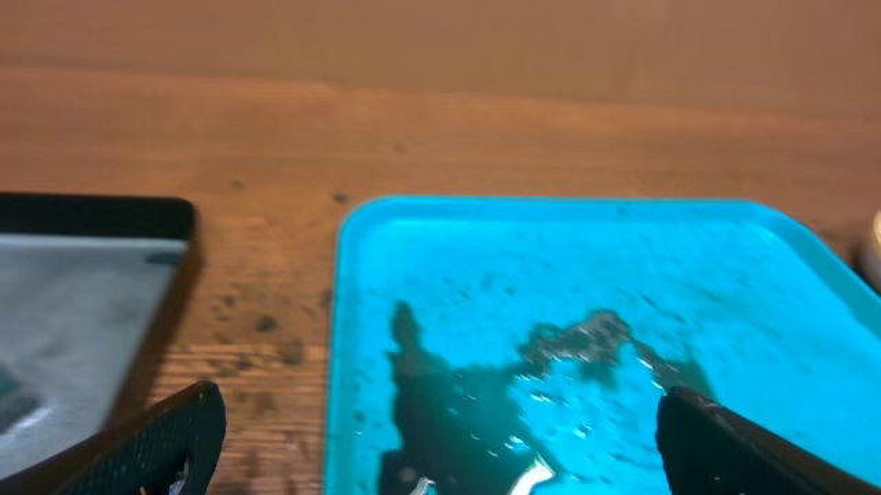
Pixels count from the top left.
<question>How far in the gripper's pointing direction does the blue plate at (x=733, y=293) lie beyond the fingertips? I need it in meters. A rough figure will do.</question>
<answer>Approximately 0.23m</answer>
<question>Is the blue plate at (x=733, y=293) leftward or rightward of the gripper?</question>
<answer>Right</answer>
